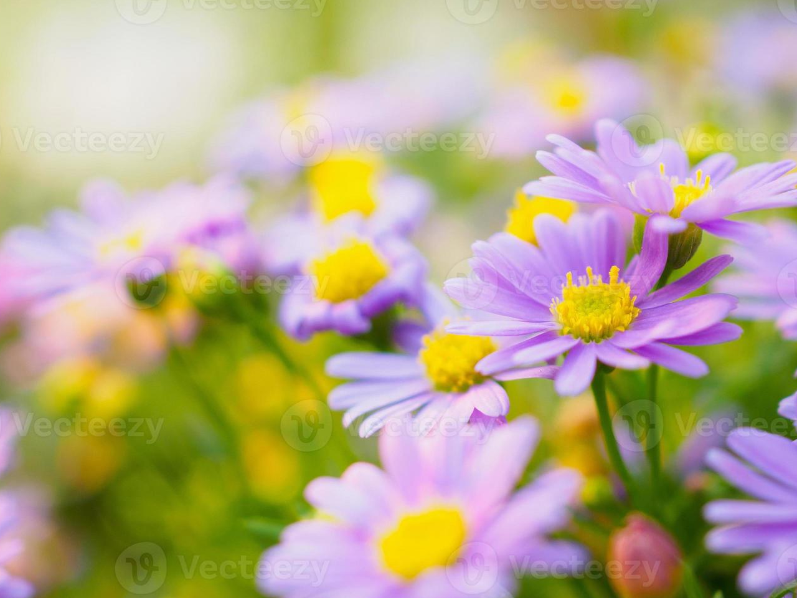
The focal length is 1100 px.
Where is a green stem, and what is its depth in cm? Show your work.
Location: (609, 434)
Endpoints: (594, 374), (631, 502)
Span in the image = sqrt((631 - 594)^2 + (502 - 374)^2) = 133 px
Actual span: about 1.2 cm
Depth = focal length * actual span / span in the image = 1100 * 1.2 / 133 = 9.9 cm
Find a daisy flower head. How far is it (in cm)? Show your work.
Location: (587, 301)
Endpoints: (444, 287), (738, 328)
Span in the image = sqrt((738 - 444)^2 + (328 - 287)^2) = 297 px
Actual span: about 2.8 cm
Depth = focal length * actual span / span in the image = 1100 * 2.8 / 297 = 10.4 cm
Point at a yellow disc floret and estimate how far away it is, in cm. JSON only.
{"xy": [594, 307], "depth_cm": 10.3}
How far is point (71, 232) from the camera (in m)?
0.15
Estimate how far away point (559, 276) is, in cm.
10.8
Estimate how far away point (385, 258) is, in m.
0.12
